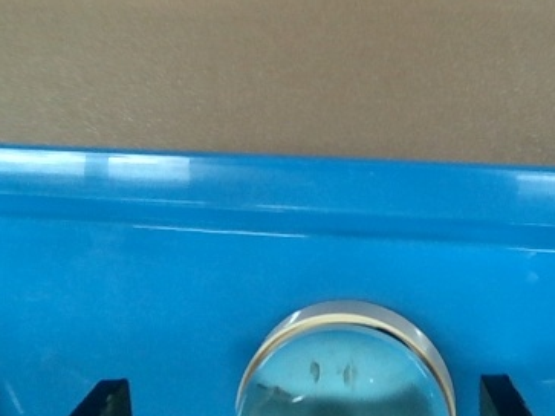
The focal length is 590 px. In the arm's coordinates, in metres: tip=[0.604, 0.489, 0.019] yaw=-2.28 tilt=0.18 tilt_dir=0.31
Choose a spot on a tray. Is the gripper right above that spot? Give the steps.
Tray: pixel (43, 273)
Going straight down, the gripper lands at: (305, 387)
Error right in the picture ≈ -0.089 m
Error up in the picture ≈ 0.027 m
Picture right, in the arm's axes = (cos(yaw), sin(yaw)) = (cos(-2.28), sin(-2.28)) = (-0.651, -0.759)
Picture up, in the arm's axes = (-sin(yaw), cos(yaw)) = (0.759, -0.651)
Move = error right × picture right + error up × picture up = -0.089 × (-0.651, -0.759) + 0.027 × (0.759, -0.651) = (0.078, 0.050) m
Goal = tip + move = (0.604, 0.489) + (0.078, 0.050) = (0.682, 0.539) m
Distance to move = √(0.078² + 0.050²) = 0.093 m
Lined up (within 0.02 m)? 0.093 ≥ 0.02, so no
